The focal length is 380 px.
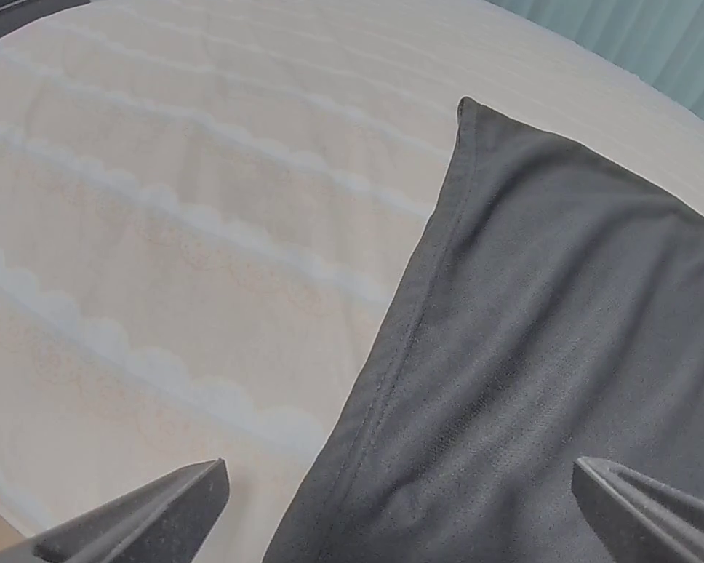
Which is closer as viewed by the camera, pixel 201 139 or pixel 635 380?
pixel 635 380

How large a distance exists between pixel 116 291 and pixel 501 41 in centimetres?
74.2

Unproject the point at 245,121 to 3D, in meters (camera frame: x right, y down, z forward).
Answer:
(-0.076, -0.112, 0.252)

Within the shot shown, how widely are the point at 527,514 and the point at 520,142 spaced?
0.290m

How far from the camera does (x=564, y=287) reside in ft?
0.667

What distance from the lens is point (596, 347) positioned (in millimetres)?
180

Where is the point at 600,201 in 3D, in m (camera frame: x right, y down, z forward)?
(0.211, -0.071, 0.278)

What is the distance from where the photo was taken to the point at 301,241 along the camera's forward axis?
19.4cm

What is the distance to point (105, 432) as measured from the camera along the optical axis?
122 mm

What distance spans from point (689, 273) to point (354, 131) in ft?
1.004

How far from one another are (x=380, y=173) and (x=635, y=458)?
22.1cm

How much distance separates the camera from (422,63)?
395 mm

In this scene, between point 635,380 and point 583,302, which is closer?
point 635,380

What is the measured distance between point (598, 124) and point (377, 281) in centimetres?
44.8

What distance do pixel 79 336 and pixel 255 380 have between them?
0.256 ft

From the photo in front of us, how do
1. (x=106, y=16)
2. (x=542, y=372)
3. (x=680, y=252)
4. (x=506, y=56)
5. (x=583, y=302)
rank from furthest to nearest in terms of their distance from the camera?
(x=506, y=56) > (x=106, y=16) > (x=680, y=252) > (x=583, y=302) > (x=542, y=372)

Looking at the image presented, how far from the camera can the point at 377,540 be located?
115 millimetres

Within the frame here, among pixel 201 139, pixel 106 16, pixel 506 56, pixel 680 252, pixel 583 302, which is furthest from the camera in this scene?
pixel 506 56

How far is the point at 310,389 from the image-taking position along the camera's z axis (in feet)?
0.485

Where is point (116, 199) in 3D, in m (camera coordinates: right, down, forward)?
(-0.128, -0.044, 0.188)

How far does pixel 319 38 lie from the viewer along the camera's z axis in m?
0.388

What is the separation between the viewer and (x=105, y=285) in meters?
0.157
